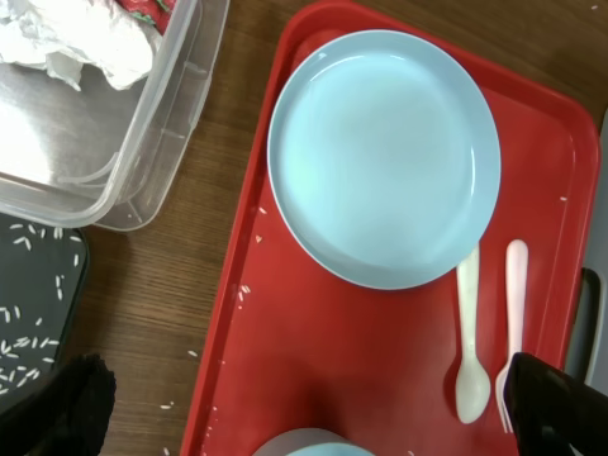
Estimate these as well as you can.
Query: Does the spot at pixel (324, 44) lie beyond 0.2 m of the camera? (yes/no)
Result: Yes.
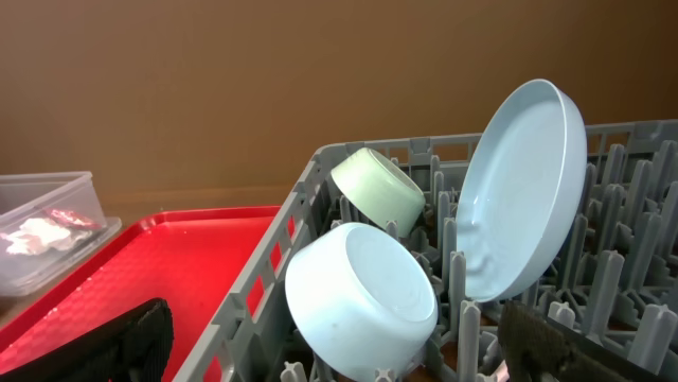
Query: Does the spot at pixel (668, 266) lie beyond 0.2 m of the camera? (yes/no)
Result: Yes.
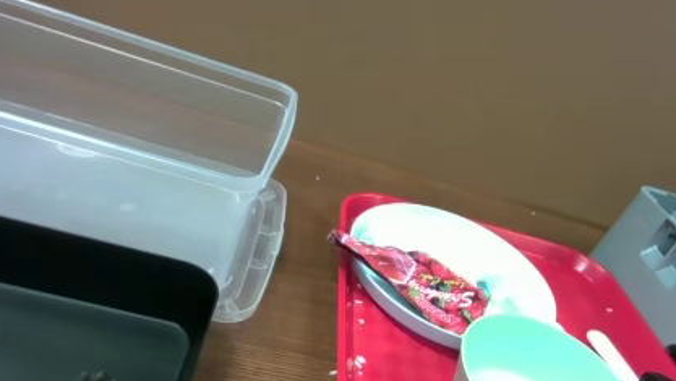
Query: Does the spot at pixel (675, 117) lie beyond 0.34 m of the camera? (yes/no)
Result: Yes.
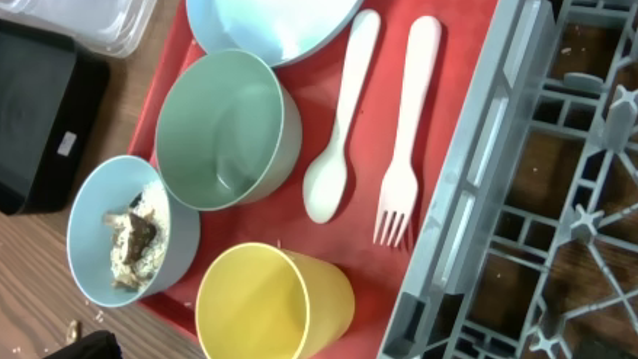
Query: Does the spot at pixel (137, 23) lie beyond 0.3 m of the camera? (yes/no)
Result: Yes.
